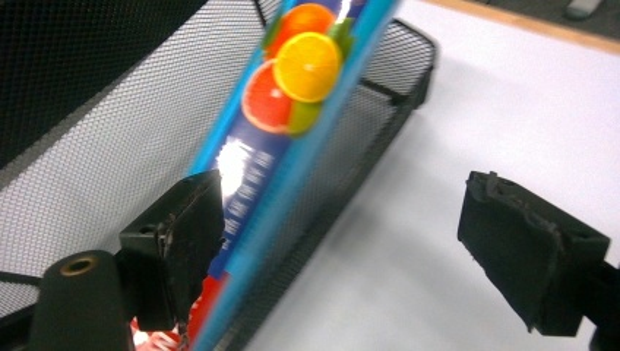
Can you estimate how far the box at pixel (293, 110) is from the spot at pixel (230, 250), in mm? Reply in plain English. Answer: 74 millimetres
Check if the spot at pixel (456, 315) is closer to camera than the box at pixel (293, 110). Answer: no
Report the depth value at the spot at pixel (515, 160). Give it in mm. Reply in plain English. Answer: Its depth is about 235 millimetres.
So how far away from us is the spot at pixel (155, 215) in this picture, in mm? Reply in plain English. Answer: It's roughly 70 millimetres from the lens.
